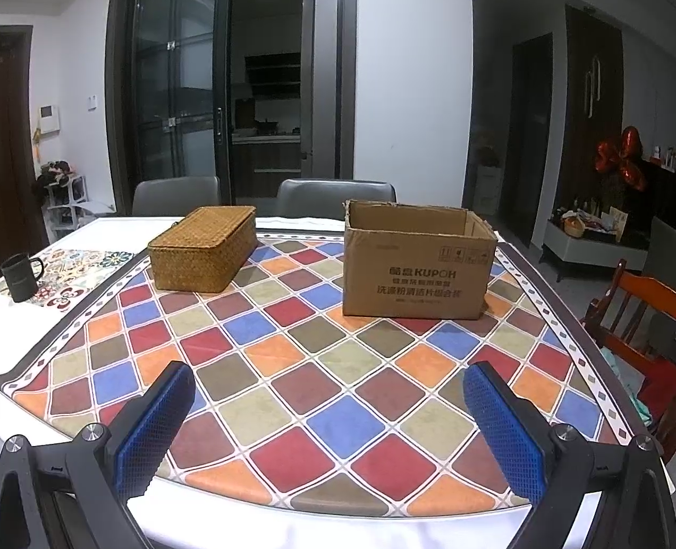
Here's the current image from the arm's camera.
the surface at column 426, row 218 camera range (metres) = 0.58
the surface at column 264, row 20 z distance from camera (metres) = 2.83
depth order the surface at column 433, row 372 vs the surface at column 127, row 139 - farther = surface at column 127, row 139
the surface at column 542, row 186 depth (metres) = 2.48
